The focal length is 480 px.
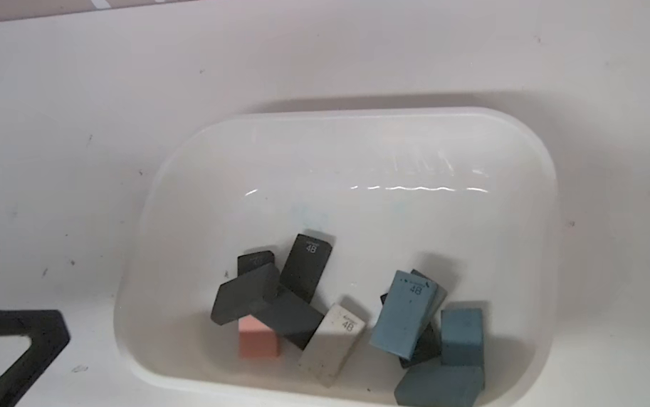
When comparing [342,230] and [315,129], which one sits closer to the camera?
[315,129]

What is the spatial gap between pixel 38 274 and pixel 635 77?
1.562 ft

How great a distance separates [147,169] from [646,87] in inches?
15.26

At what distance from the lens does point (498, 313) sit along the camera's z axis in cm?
27.5

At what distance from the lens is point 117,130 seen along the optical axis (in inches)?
18.32

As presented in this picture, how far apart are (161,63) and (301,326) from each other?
0.297m

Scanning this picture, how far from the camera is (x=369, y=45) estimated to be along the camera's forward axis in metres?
0.413

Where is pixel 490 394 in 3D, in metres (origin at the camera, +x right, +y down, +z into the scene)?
(0.095, 0.102, 0.253)

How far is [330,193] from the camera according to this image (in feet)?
1.156

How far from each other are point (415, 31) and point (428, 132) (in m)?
0.144

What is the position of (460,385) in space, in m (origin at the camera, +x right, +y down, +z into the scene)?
(0.072, 0.089, 0.235)

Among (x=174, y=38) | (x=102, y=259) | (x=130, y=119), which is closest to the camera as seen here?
(x=102, y=259)

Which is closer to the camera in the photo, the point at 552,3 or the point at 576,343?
the point at 576,343

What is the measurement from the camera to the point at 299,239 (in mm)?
334

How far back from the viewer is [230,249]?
0.362m

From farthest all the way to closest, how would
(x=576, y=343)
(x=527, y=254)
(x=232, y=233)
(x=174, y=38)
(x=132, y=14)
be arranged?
1. (x=132, y=14)
2. (x=174, y=38)
3. (x=232, y=233)
4. (x=527, y=254)
5. (x=576, y=343)

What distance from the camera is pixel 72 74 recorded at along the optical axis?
0.522 metres

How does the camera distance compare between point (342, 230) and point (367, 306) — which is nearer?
point (367, 306)

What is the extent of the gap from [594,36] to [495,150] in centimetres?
14.4

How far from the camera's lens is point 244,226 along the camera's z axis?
367 mm

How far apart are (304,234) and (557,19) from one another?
244mm

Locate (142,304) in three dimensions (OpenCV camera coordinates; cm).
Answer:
(-10.8, 5.9, 30.0)

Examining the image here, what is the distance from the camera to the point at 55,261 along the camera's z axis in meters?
0.418
